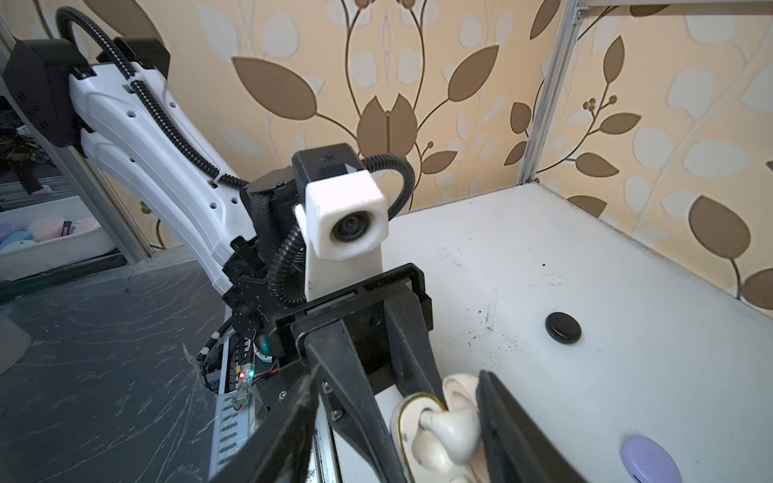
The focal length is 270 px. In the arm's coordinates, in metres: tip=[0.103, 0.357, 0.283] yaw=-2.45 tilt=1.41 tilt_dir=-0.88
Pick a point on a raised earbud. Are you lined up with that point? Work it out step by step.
Raised earbud: at (454, 427)
Where the gripper would land, going straight down: (393, 419)
Gap right in the picture ≈ 0.021 m
Gap up in the picture ≈ -0.008 m
Picture right, in the arm's axes = (cos(yaw), sin(yaw)) = (cos(-2.45), sin(-2.45)) = (-0.770, -0.638)
Picture up, in the arm's axes = (-sin(yaw), cos(yaw)) = (0.638, -0.770)
Move = gap right × picture right + gap up × picture up = 0.021 × (-0.770, -0.638) + (-0.008) × (0.638, -0.770) = (-0.021, -0.007) m
Target = tip + move = (0.103, 0.357) + (-0.021, -0.007) = (0.082, 0.350) m
Distance to move = √((-0.021)² + (-0.007)²) = 0.022 m
Lined up (within 0.02 m)? 0.022 ≥ 0.02, so no
